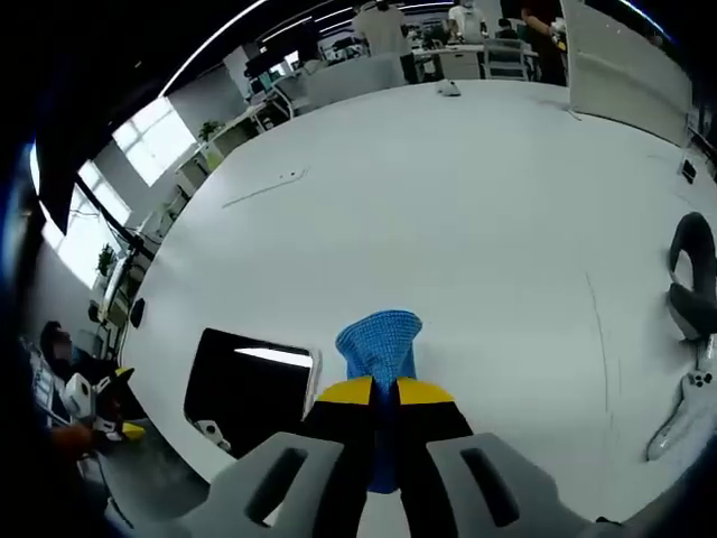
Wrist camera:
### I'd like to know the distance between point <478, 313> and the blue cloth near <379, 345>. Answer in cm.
Roughly 13.8 centimetres.

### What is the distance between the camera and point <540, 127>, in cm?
Point <540, 127> sits about 33.1 centimetres away.

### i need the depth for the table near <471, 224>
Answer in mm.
It's about 257 millimetres away.

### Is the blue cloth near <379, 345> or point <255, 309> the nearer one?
The blue cloth near <379, 345>, by the look of it.

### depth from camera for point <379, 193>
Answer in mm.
Estimated at 338 millimetres.

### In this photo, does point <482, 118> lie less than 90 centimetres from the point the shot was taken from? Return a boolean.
True

